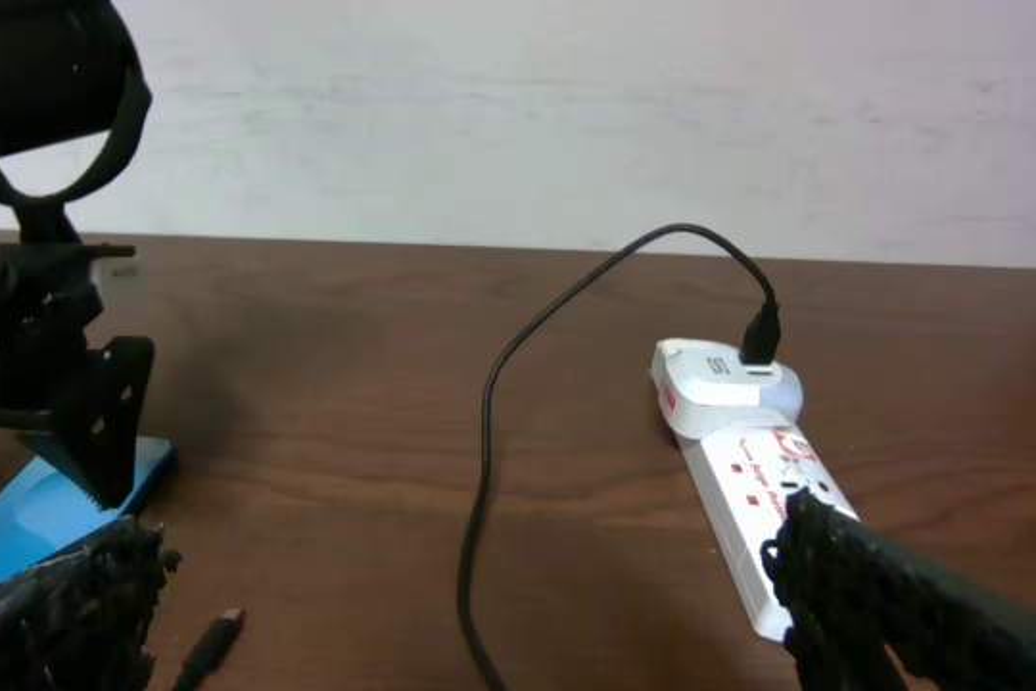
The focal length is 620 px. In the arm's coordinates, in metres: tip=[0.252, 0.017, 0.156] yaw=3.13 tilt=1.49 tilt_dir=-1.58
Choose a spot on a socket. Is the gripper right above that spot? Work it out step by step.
Socket: pixel (762, 478)
Spot straight below the gripper: below the picture
Offset right in the picture ≈ 0.150 m
Offset up in the picture ≈ 0.164 m
Picture right, in the arm's axes = (cos(yaw), sin(yaw)) = (cos(3.13), sin(3.13)) = (-1.000, 0.012)
Picture up, in the arm's axes = (-sin(yaw), cos(yaw)) = (-0.012, -1.000)
Move = offset right × picture right + offset up × picture up = 0.150 × (-1.000, 0.012) + 0.164 × (-0.012, -1.000) = (-0.152, -0.162) m
New position = tip + move = (0.252, 0.017) + (-0.152, -0.162) = (0.100, -0.145) m
Length of the move = √((-0.152)² + (-0.162)²) = 0.222 m
Lined up (within 0.02 m)? 0.222 ≥ 0.02, so no
